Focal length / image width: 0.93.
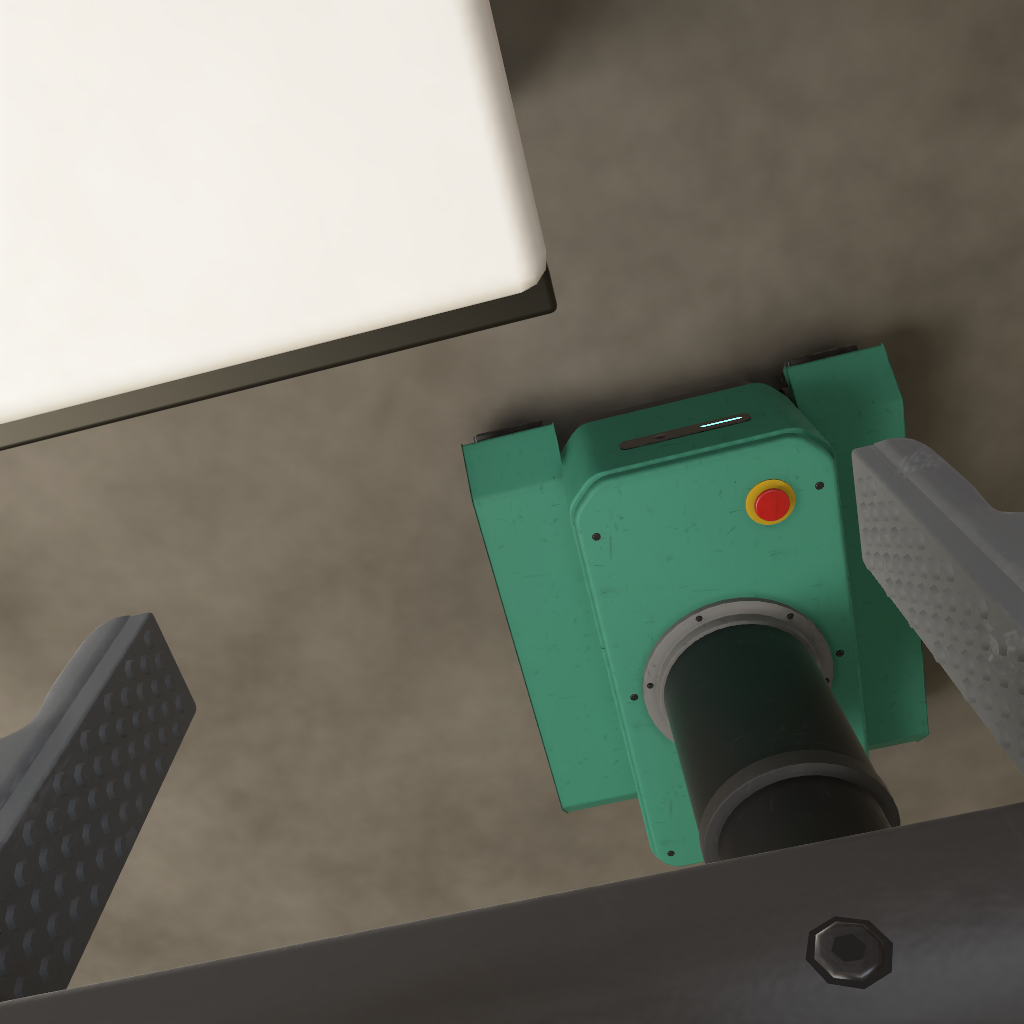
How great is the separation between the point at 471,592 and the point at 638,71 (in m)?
0.632

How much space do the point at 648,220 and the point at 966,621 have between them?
3.230 ft

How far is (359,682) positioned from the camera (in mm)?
1280

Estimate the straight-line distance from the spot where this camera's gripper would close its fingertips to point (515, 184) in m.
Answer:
0.211

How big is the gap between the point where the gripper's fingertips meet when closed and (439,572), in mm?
1066

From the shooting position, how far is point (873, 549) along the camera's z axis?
14.3 cm

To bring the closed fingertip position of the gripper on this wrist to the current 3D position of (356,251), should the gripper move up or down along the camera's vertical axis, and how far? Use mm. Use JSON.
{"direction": "up", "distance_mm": 102}

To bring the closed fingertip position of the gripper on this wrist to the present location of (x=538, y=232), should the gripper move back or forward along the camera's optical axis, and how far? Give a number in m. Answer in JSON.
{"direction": "forward", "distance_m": 0.184}

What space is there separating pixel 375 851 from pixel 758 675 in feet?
2.518

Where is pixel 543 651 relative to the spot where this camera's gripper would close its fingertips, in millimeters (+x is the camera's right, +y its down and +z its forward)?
(38, 150, 958)

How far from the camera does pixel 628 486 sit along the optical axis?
907 mm

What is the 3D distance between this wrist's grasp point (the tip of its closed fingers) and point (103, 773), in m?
0.063

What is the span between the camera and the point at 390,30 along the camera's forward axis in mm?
302

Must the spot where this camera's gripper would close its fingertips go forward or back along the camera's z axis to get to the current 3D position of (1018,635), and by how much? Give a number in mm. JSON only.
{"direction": "back", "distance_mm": 55}

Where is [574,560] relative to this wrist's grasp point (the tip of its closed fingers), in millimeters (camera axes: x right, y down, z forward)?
(70, 42, 909)

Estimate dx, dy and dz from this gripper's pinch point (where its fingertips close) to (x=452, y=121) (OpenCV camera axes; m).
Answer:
(-0.018, -0.139, 0.161)

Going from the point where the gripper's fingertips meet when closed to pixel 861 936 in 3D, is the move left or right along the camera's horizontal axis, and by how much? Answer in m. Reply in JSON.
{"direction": "right", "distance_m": 0.021}

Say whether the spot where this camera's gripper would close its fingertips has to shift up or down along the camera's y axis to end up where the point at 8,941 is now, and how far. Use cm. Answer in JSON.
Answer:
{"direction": "down", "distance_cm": 3.5}

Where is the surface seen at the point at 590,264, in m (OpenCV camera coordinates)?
(0.086, -0.272, 1.054)

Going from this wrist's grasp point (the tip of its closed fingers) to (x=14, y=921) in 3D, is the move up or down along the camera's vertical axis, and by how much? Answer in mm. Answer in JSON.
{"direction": "down", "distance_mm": 33}
